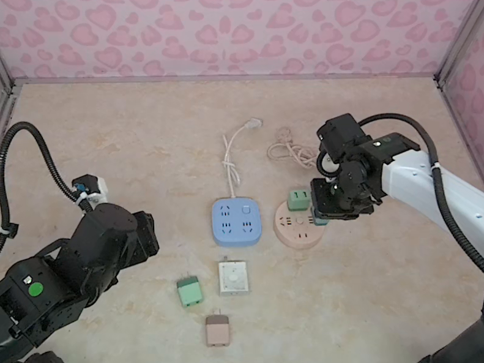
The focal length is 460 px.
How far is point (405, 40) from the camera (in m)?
1.183
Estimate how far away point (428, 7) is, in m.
1.106
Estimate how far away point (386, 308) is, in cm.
85.3
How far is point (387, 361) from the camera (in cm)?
79.9
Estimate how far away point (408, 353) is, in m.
0.810
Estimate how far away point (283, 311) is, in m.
0.847
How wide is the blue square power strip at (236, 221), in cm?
10.1
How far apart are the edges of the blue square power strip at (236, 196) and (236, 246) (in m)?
0.102
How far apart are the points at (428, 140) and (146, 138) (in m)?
0.660
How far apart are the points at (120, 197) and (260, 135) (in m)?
0.363
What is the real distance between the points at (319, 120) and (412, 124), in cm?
41.3
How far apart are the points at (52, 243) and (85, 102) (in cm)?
69.0
